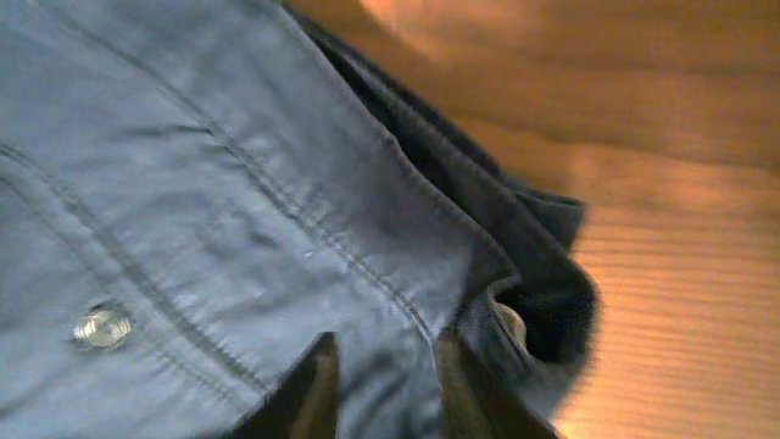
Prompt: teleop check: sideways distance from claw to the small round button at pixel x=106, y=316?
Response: left: 111 mm

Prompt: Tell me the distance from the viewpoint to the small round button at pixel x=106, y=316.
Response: about 156 mm

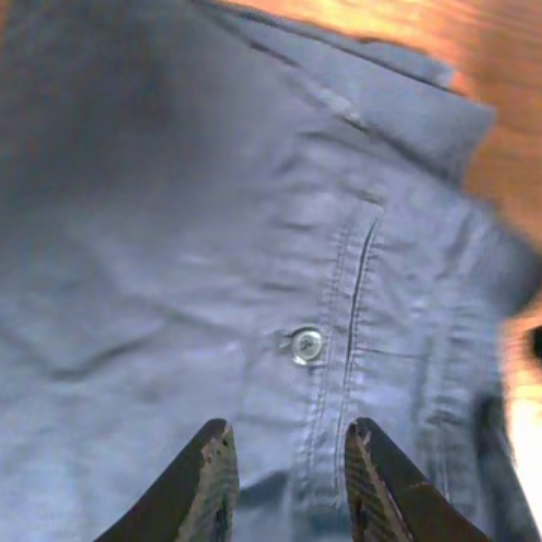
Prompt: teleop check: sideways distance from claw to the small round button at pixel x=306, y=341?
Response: right: 8 mm

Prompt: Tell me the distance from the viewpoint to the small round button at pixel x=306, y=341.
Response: about 254 mm

